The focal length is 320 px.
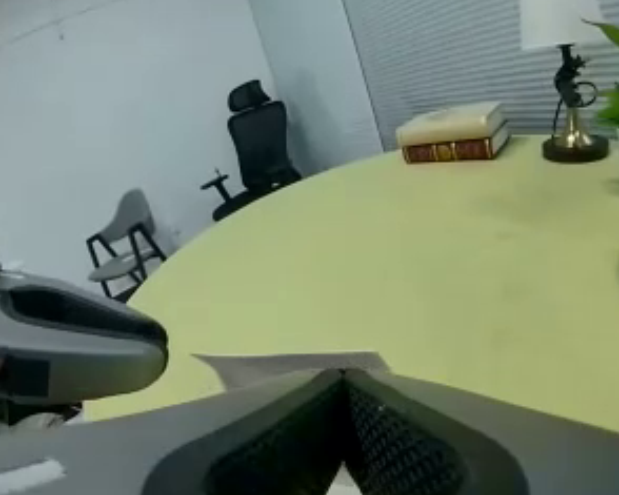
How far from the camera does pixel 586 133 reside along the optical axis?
0.44 m

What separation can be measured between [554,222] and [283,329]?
0.35 m

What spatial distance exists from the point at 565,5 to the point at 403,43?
2.515 ft

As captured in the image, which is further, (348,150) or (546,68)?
(348,150)

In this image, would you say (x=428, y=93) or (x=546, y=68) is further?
(x=428, y=93)

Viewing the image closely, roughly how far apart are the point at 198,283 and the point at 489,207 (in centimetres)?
46.7

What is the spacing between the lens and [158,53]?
198.4 cm

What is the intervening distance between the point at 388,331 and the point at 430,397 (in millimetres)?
204

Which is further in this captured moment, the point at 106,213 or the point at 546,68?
the point at 106,213

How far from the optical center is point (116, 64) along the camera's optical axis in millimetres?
1910

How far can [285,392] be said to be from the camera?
0.10 meters

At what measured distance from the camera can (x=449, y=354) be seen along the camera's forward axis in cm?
24.0

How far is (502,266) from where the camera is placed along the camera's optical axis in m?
0.30

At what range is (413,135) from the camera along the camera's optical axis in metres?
0.67

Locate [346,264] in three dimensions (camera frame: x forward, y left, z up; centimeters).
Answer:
(42.1, -4.8, -2.3)

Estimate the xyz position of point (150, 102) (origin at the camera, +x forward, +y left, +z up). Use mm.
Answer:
(2077, 1185, 1025)

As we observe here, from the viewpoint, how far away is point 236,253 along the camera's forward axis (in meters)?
0.58

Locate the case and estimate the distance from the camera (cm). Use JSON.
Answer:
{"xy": [281, 359], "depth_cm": 23.2}
